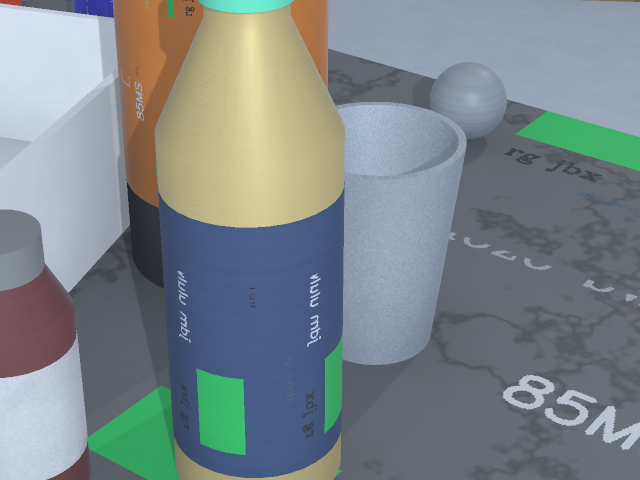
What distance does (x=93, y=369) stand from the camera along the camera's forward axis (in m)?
0.55

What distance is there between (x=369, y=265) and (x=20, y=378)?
142 millimetres

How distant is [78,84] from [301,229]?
0.30 meters

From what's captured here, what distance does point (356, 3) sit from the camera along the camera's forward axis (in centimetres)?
305.1

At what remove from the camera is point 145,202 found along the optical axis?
1.920ft

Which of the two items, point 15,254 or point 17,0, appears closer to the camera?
point 15,254

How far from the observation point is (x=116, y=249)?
62.9cm

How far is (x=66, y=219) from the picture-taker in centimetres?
58.4

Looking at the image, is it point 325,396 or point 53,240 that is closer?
point 325,396

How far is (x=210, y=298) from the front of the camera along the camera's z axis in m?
0.44

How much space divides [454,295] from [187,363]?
17.4cm

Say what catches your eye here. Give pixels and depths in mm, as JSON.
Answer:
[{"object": "cup", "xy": [395, 225], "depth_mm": 511}]

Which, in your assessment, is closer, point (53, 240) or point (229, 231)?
point (229, 231)

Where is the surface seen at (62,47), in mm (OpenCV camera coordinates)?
(-127, -95, 683)

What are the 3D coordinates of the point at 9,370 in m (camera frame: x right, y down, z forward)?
(-0.099, 0.041, 0.442)

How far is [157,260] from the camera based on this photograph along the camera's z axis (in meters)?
0.59

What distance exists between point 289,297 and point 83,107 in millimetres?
187

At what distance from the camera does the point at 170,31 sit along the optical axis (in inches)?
21.04
